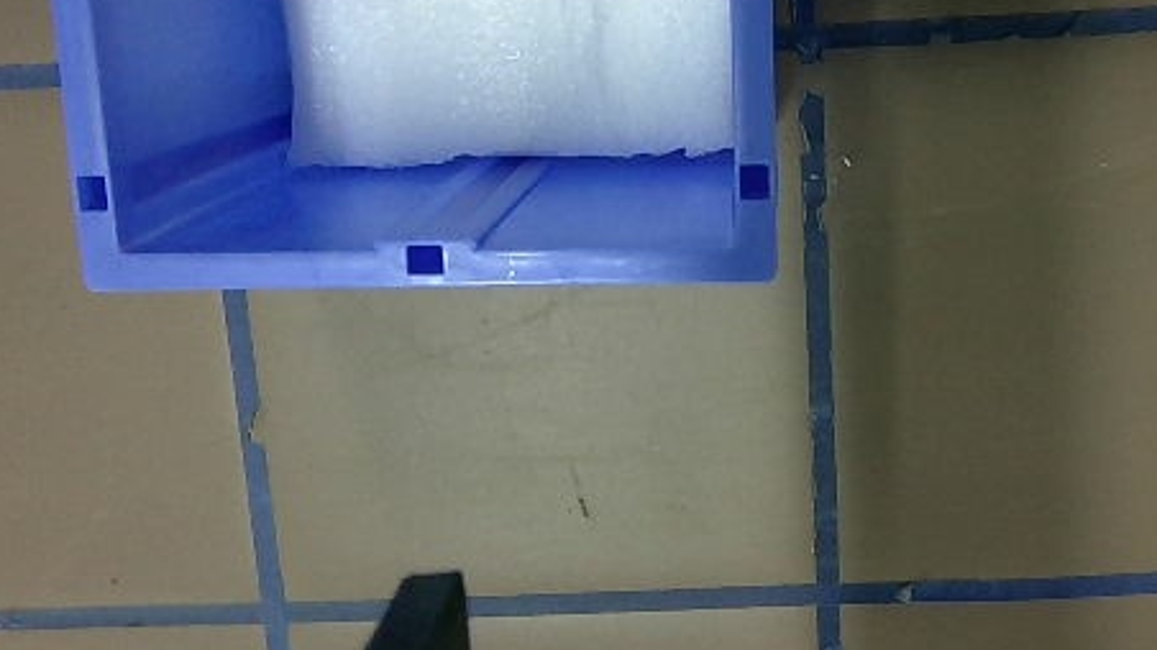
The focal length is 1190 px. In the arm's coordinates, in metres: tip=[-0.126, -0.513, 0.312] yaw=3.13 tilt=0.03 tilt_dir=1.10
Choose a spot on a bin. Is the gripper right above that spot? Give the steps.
Bin: at (415, 231)
Where the gripper would land: (776, 199)
Gap right in the picture ≈ -0.105 m
Gap up in the picture ≈ 0.017 m (measured parallel to the ground, though from here the point appears below the landing spot)
Picture right, in the arm's axes = (cos(yaw), sin(yaw)) = (cos(3.13), sin(3.13)) = (-1.000, 0.012)
Picture up, in the arm's axes = (-sin(yaw), cos(yaw)) = (-0.012, -1.000)
Move = gap right × picture right + gap up × picture up = -0.105 × (-1.000, 0.012) + 0.017 × (-0.012, -1.000) = (0.105, -0.018) m
New position = tip + move = (-0.126, -0.513) + (0.105, -0.018) = (-0.021, -0.531) m
Distance to move = √(0.105² + (-0.018)²) = 0.107 m
Lined up (within 0.02 m)? 0.107 ≥ 0.02, so no
